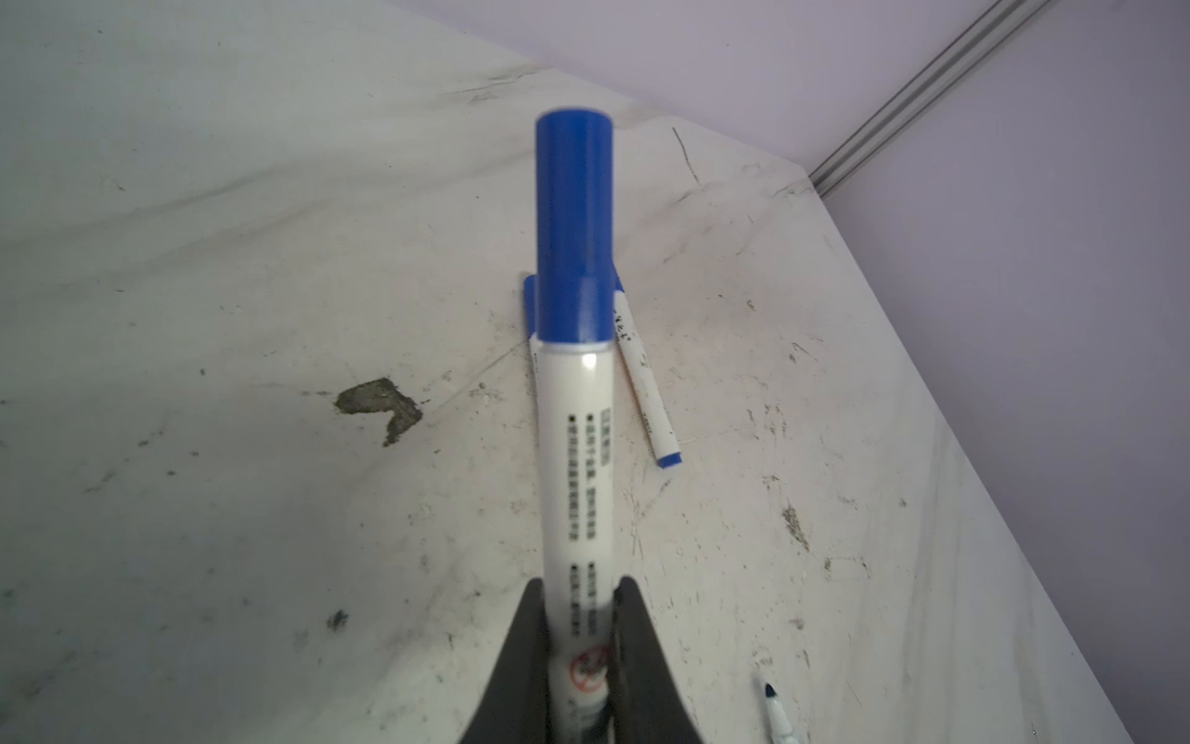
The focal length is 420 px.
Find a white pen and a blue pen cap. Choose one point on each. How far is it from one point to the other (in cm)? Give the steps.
White pen: at (778, 719), depth ~ 19.9 cm
Blue pen cap: at (576, 274), depth ~ 6.8 cm
Gap across the image ~ 19.4 cm
Depth gap = 19.9 - 6.8 = 13.1 cm
Distance = sqrt(gap across the image**2 + depth gap**2) = sqrt(19.4**2 + 13.1**2) = 23.4 cm
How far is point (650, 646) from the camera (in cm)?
7.2
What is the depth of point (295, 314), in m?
0.17
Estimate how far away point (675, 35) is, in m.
0.38
